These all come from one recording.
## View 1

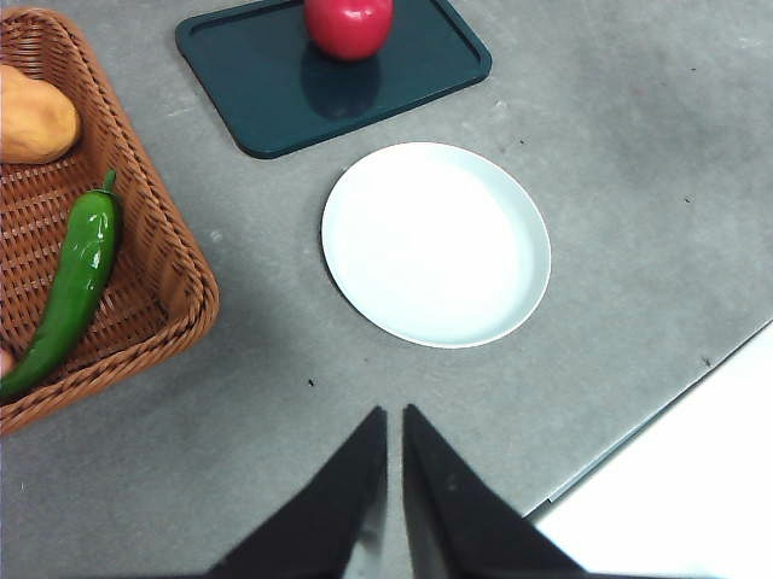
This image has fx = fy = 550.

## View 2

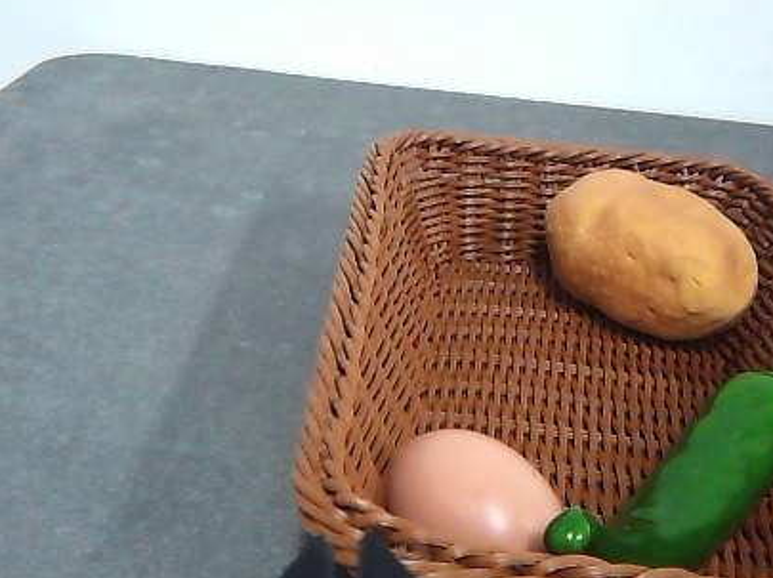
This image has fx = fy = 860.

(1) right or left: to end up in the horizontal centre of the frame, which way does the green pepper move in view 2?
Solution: left
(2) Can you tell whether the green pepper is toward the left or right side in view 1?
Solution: left
